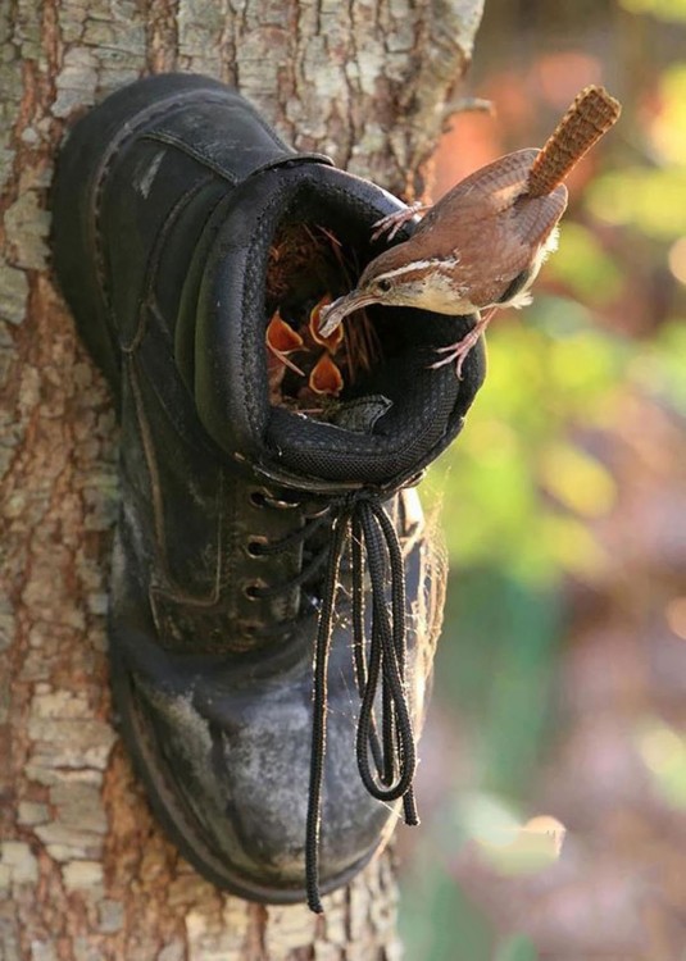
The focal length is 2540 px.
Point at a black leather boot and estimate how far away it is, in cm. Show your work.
Location: (251, 491)
Opposite edges: (181, 74), (316, 907)
Span in the image = sqrt((316 - 181)^2 + (907 - 74)^2) = 844 px
Actual span: about 29.0 cm
Distance from the camera = focal length * actual span / span in the image = 2540 * 29.0 / 844 = 87.3 cm
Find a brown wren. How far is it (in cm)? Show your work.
Location: (481, 233)
Opposite edges: (322, 333), (619, 108)
Span in the image = sqrt((619 - 322)^2 + (333 - 108)^2) = 373 px
Actual span: about 13.0 cm
Distance from the camera = focal length * actual span / span in the image = 2540 * 13.0 / 373 = 88.5 cm
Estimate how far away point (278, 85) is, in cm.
93.9
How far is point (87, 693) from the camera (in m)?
0.932
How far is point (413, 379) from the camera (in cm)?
81.2
